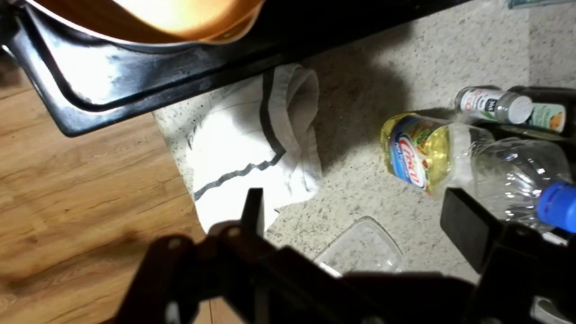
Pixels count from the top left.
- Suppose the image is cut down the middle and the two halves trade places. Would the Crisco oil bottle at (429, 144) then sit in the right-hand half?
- no
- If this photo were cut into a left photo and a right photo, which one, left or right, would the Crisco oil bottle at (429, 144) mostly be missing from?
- left
